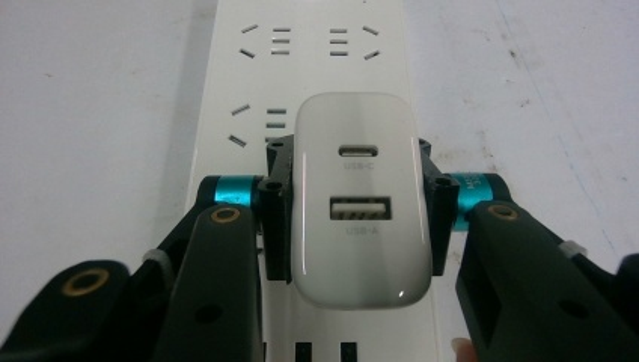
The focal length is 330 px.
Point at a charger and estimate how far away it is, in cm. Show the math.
Pixel: (362, 201)
Opposite edges: (361, 94), (361, 308)
Apparent size = 308 - 94 = 214 px
Actual size ≈ 5.9 cm
Depth = focal length * actual size / apparent size = 330 * 5.9 / 214 = 9.1 cm
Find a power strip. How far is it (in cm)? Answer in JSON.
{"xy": [308, 68], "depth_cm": 13.7}
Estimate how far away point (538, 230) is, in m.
0.069
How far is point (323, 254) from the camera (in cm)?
8.3
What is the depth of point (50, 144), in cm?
15.5
